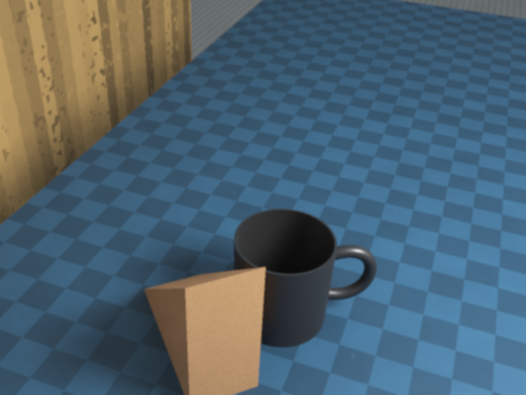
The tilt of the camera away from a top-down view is 54°.
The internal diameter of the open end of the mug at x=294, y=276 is 7.3 centimetres.
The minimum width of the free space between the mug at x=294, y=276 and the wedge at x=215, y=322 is 0.7 centimetres.
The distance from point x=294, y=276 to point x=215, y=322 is 7.1 centimetres.
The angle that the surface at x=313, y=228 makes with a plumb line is 0°.
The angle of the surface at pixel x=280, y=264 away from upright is 1°.
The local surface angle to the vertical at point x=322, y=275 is 1°.
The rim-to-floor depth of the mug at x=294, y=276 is 7.0 centimetres.
